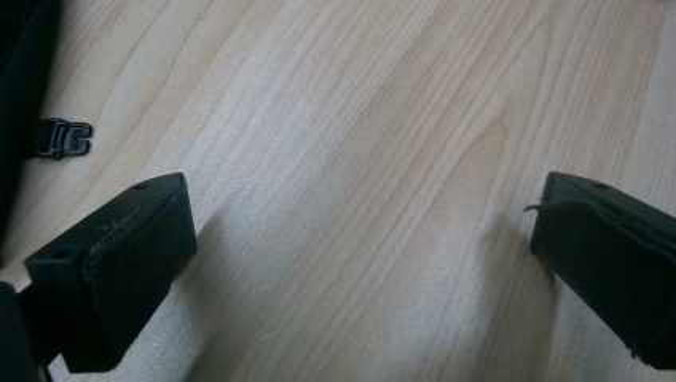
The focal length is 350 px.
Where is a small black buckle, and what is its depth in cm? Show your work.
Location: (62, 136)
Edge pixels: (36, 136), (90, 143)
Apparent size = sqrt((90 - 36)^2 + (143 - 136)^2) = 54 px
Real size ≈ 1.6 cm
Depth = focal length * real size / apparent size = 350 * 1.6 / 54 = 10.4 cm
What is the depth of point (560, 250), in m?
0.08
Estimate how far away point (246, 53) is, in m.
0.12
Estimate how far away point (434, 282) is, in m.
0.09
